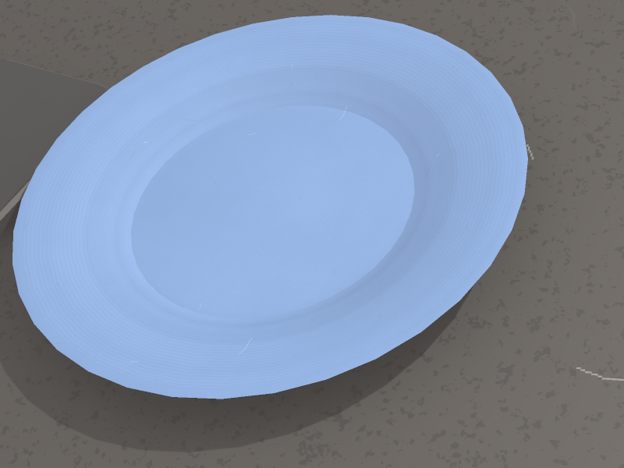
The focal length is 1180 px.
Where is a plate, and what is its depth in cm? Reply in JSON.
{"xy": [270, 207], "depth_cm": 40.4}
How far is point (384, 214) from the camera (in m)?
0.39
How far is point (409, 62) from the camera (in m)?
0.43
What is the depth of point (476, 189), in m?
0.38
